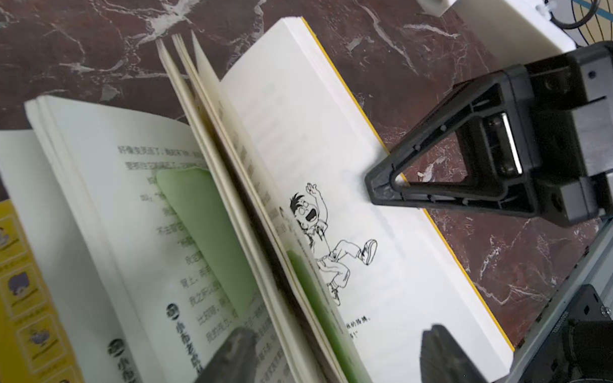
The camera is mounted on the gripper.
[request] Estimate how far from the lens the surface at (402, 254) is.
[reply] 18.1 cm
[request] The surface at (358, 62) is how far from the camera?
[reply] 38.0 cm
[request] The surface at (411, 258) vs the surface at (149, 207), which is nearer the lens?
[reply] the surface at (149, 207)
[request] I'd like the distance from the camera to the surface at (121, 53).
[reply] 26.6 cm
[request] How far is the surface at (411, 258) from the surface at (149, 207)?
[reply] 12.7 cm
